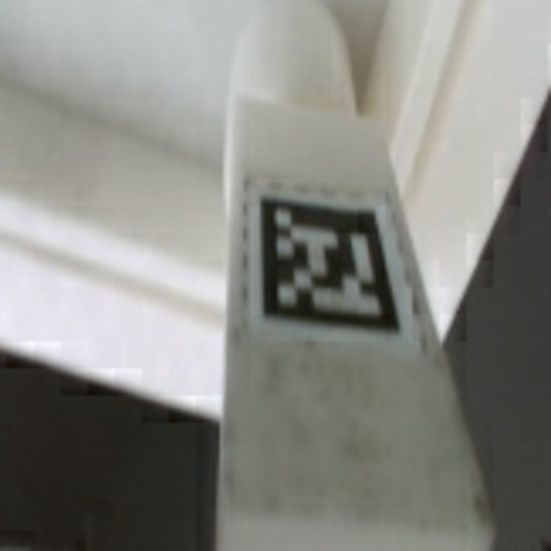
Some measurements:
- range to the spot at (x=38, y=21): 13.6 centimetres
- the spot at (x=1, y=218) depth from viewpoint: 12.4 centimetres
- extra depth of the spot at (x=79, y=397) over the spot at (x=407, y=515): 13.5 centimetres
